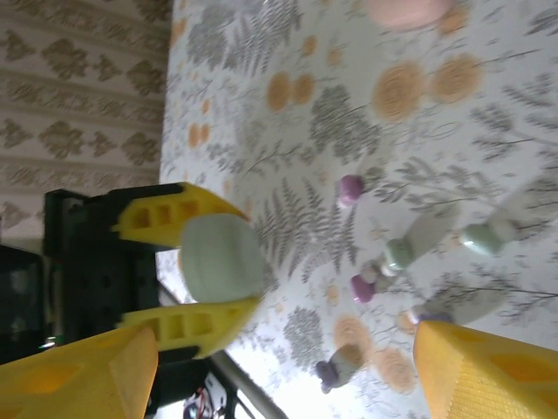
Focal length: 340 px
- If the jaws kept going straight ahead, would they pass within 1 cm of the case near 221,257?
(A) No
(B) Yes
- (A) No
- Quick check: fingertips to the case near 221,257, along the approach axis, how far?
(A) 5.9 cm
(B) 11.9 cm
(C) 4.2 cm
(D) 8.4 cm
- (A) 5.9 cm
